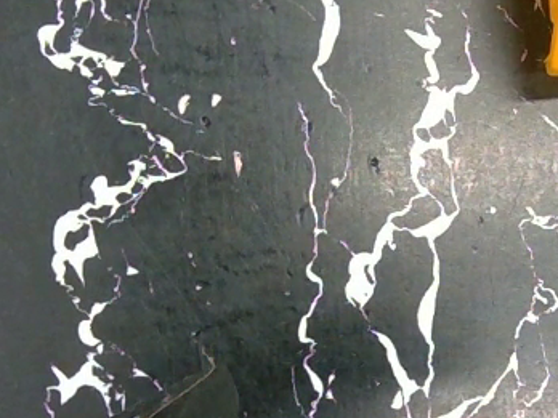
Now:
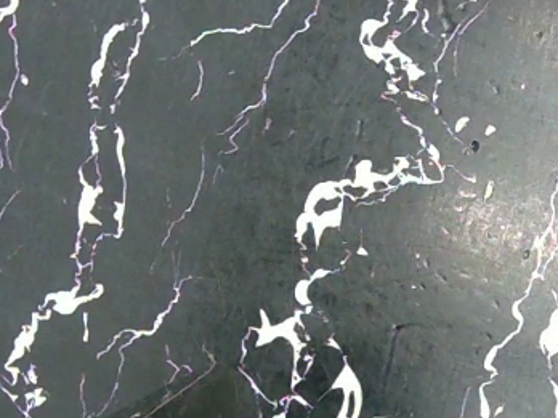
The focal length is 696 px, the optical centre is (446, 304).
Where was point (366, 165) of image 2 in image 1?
[101, 182]
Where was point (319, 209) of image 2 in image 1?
[70, 243]
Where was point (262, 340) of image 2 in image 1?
[65, 396]
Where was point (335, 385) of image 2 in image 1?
hidden
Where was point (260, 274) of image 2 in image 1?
[36, 331]
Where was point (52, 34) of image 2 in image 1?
out of view
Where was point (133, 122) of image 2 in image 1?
out of view
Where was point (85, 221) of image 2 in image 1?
out of view
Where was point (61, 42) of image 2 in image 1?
out of view
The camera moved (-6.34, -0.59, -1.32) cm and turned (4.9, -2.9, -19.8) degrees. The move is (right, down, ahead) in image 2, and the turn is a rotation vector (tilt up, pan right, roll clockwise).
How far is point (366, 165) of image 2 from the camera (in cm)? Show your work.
In image 1: (101, 182)
Lens distortion: small
With the camera's turn undone = (101, 182) rotated by (-4.9, 2.9, 19.8) degrees = (198, 144)
Shift in x = 198 - 366 = -168 px
Pixels from centre = 198 - 446 = -248 px
Depth = (focal length · move right - pixels from centre · move ahead) / shift = (696 · (-6.34) - (-248) · (-1.32)) / (-168) = (-4412.64 - 327.36) / (-168) = -4740 / (-168) = 28.2 cm
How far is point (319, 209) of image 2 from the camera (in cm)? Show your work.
In image 1: (70, 243)
Lens distortion: small
With the camera's turn undone = (70, 243) rotated by (-4.9, 2.9, 19.8) degrees = (149, 189)
Shift in x = 149 - 319 = -170 px
Pixels from centre = 149 - 446 = -297 px
Depth = (focal length · move right - pixels from centre · move ahead) / shift = (696 · (-6.34) - (-297) · (-1.32)) / (-170) = (-4412.64 - 392.04) / (-170) = -4804.68 / (-170) = 28.3 cm
